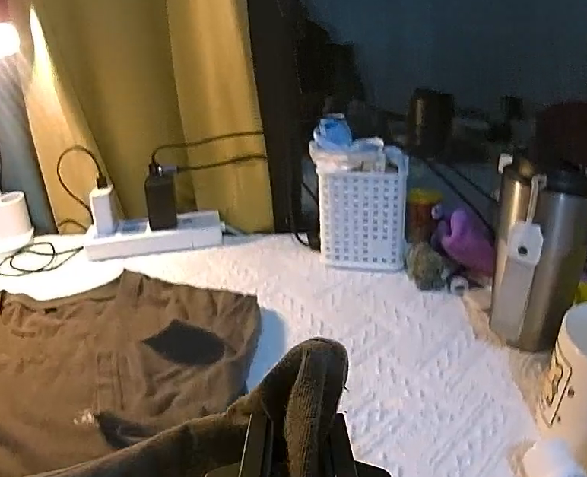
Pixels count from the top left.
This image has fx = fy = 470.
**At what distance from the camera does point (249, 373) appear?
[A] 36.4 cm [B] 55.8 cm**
A

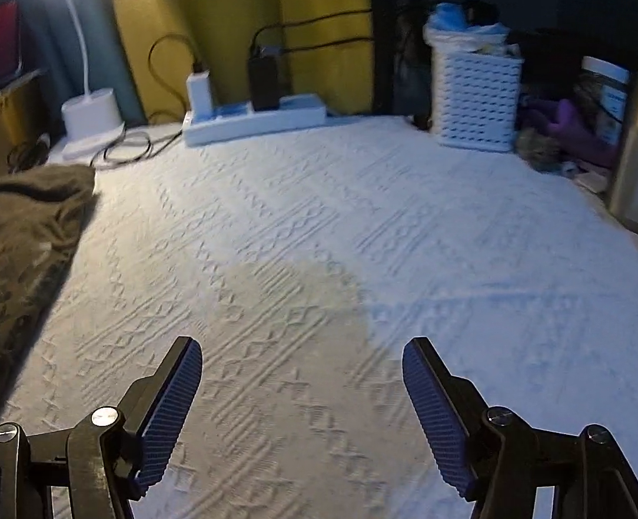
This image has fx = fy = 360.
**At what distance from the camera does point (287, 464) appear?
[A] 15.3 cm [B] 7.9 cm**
A

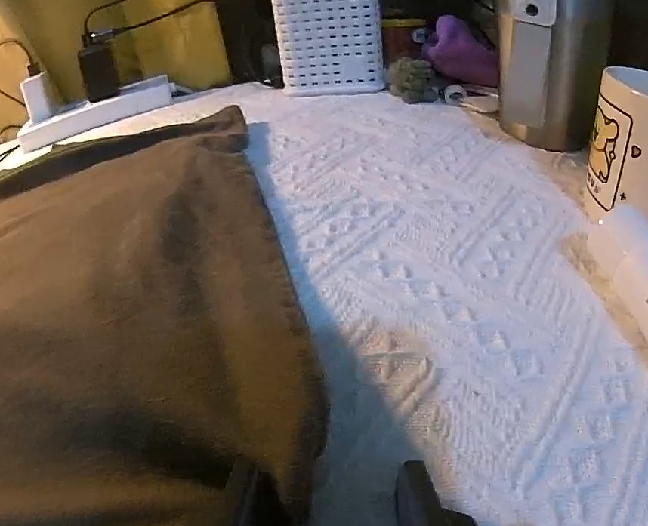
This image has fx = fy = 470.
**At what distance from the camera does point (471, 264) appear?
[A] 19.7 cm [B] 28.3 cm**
A

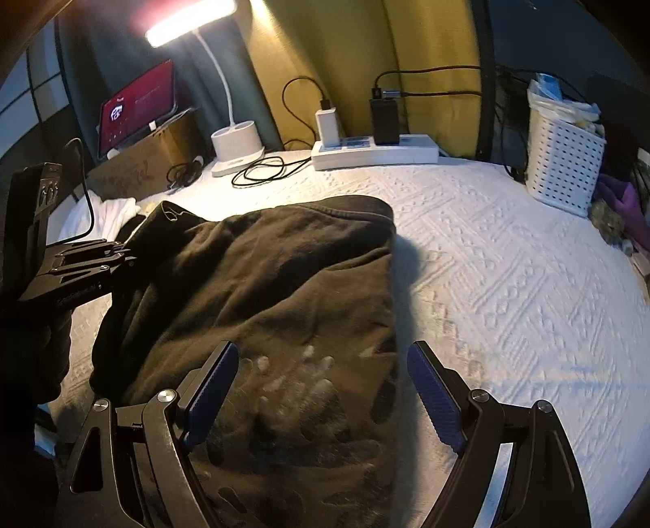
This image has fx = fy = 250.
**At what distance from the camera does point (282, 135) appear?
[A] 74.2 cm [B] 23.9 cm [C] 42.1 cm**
C

